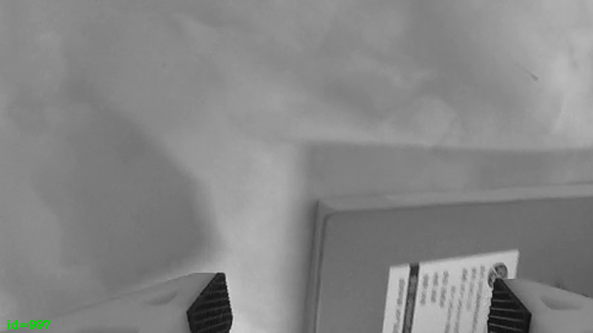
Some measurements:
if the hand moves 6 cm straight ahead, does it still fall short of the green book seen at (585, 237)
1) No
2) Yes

1

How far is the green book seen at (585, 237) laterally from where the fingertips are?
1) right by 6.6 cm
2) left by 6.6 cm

1

